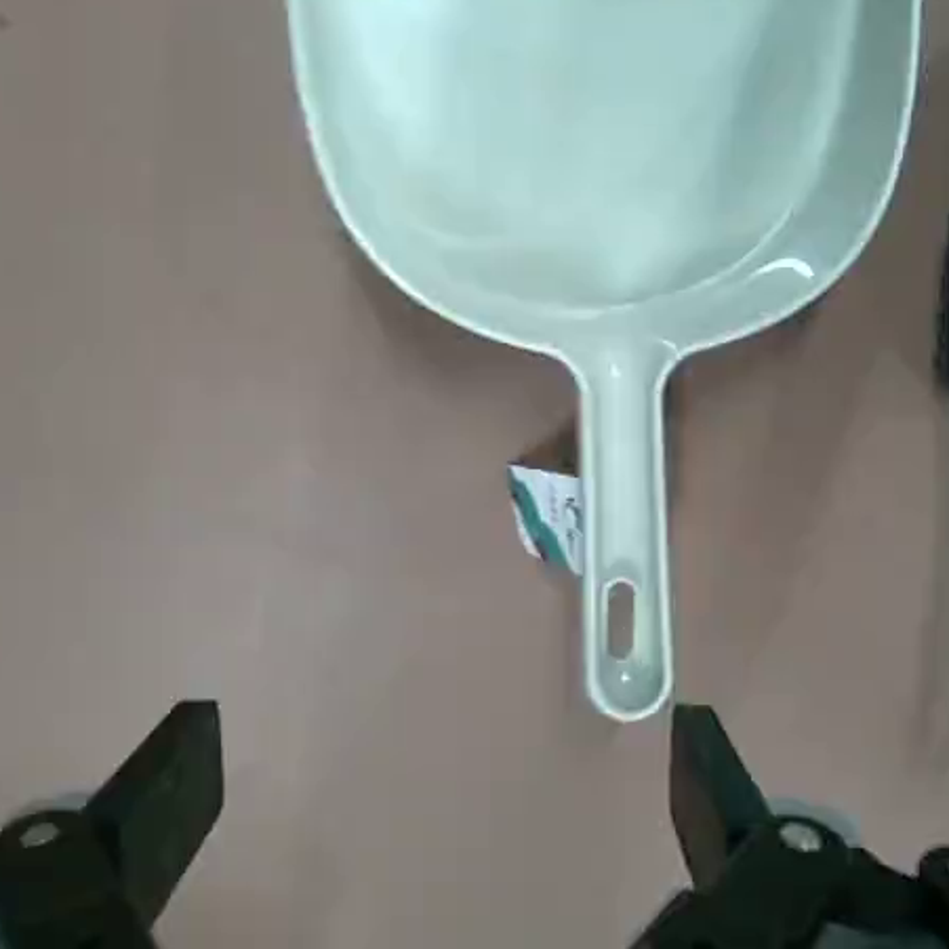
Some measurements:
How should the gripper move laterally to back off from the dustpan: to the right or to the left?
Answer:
left
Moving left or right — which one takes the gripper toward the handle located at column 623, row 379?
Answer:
right
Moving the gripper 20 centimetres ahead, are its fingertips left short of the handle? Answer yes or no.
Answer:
no
